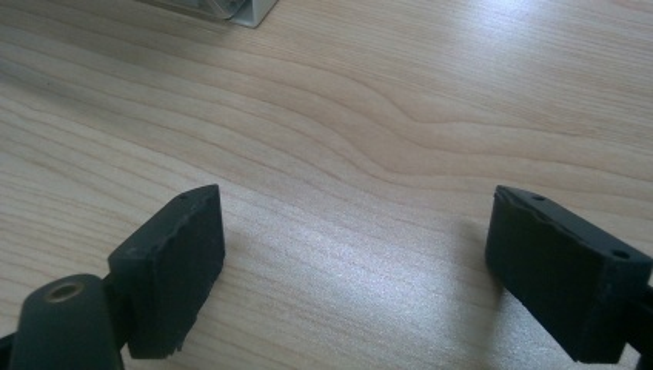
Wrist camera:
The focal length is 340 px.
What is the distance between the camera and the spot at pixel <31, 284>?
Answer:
Roughly 103 mm
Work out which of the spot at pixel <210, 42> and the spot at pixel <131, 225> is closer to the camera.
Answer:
The spot at pixel <131, 225>
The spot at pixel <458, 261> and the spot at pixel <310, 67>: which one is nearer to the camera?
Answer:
The spot at pixel <458, 261>
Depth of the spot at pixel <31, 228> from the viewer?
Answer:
Roughly 111 mm
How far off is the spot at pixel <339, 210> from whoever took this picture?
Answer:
Roughly 112 mm
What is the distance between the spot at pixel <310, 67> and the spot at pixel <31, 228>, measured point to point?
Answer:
Roughly 116 mm
